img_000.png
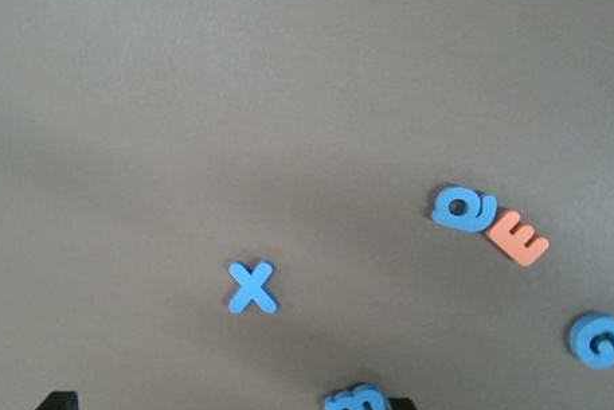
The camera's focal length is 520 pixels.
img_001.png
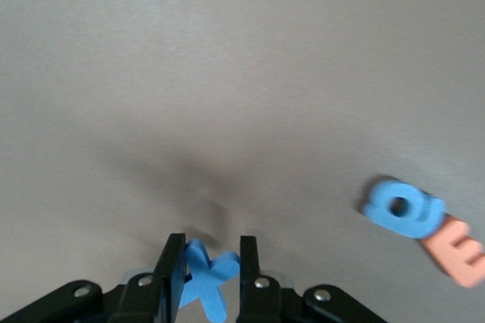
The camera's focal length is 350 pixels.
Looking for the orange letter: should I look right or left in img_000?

right

